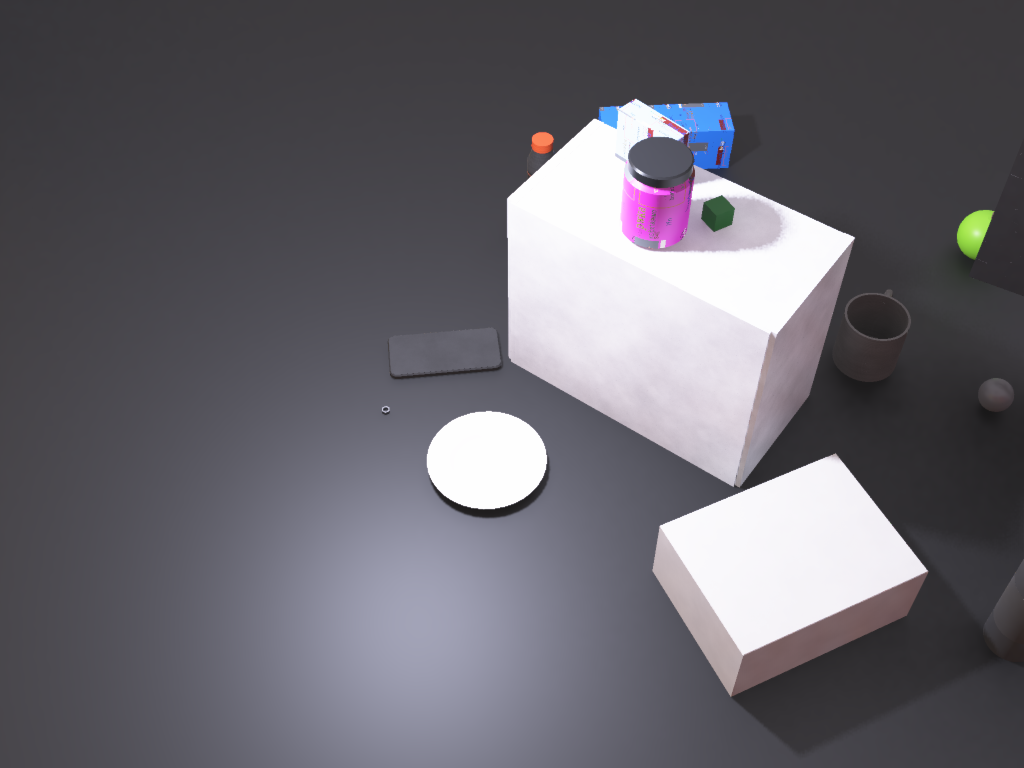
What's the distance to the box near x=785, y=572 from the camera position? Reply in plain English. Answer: It's roughly 4.4 ft from the lens.
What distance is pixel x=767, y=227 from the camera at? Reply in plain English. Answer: It's 4.6 ft away.
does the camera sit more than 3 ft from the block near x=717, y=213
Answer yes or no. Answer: yes
